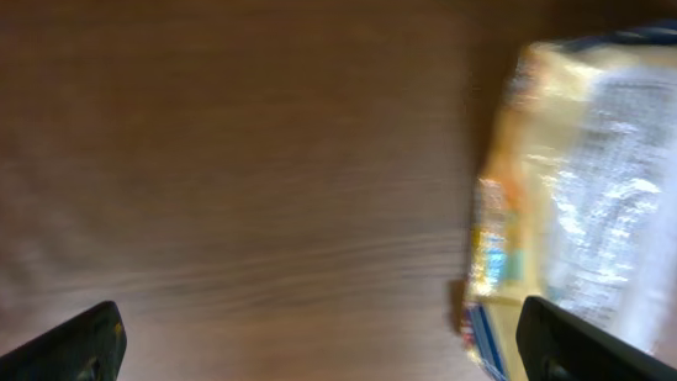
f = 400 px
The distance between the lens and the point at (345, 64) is 19 cm.
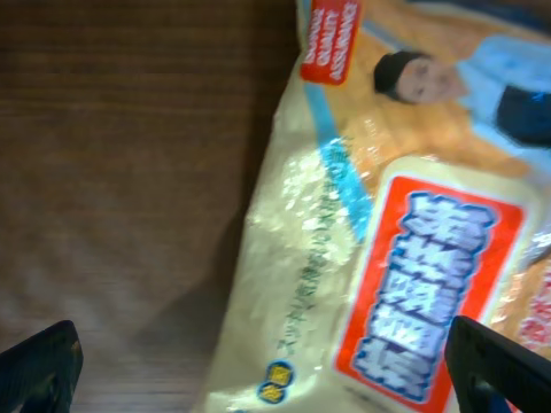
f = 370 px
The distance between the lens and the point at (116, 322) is 19 cm.
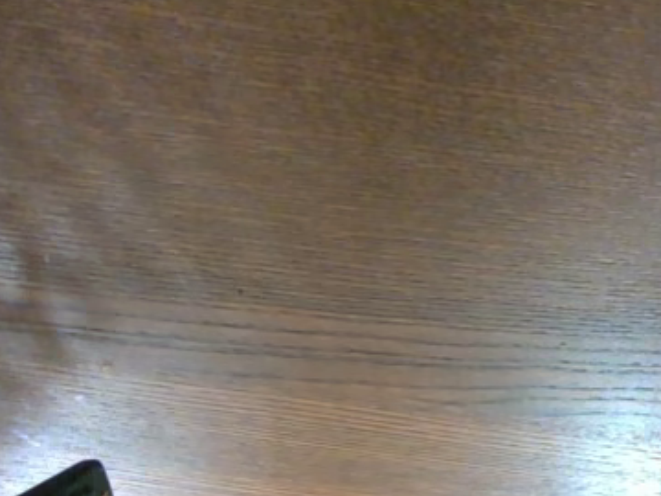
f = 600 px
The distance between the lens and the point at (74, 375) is 24 cm.
